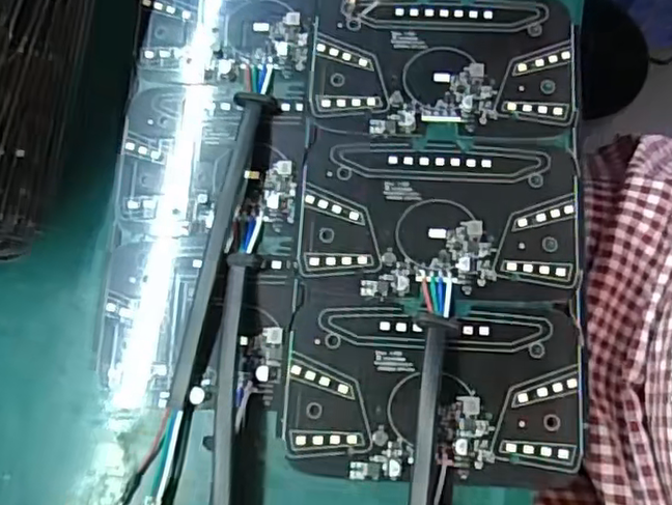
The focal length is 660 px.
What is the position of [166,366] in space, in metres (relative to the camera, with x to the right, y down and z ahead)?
(-0.077, 0.052, 0.308)

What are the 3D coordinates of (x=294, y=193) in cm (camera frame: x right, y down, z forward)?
(-2.0, -2.9, 31.9)

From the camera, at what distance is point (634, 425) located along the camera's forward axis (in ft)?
1.232

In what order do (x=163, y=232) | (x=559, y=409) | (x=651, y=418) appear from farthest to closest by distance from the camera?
(x=651, y=418)
(x=163, y=232)
(x=559, y=409)

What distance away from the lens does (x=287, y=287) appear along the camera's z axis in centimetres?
31.0

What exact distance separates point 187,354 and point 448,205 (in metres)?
0.139

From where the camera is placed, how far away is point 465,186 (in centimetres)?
31.1

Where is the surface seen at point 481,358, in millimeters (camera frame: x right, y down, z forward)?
(66, 48, 294)

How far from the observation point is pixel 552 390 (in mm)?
288

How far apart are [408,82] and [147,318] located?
0.170 metres

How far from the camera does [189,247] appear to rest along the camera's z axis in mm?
318

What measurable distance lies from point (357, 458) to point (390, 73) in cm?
18.4

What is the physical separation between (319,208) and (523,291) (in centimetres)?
10.3

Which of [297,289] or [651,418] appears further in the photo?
[651,418]

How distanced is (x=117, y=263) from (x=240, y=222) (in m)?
0.061

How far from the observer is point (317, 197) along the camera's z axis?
315 millimetres

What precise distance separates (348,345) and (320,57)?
0.145 m

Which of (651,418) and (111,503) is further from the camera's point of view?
(651,418)

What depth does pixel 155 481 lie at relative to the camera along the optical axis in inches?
11.54

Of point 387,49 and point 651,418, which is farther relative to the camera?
point 651,418

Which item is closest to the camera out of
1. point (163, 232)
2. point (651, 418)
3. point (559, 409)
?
point (559, 409)

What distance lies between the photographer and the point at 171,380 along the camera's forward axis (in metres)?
0.306

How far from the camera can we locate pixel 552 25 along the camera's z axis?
1.057ft
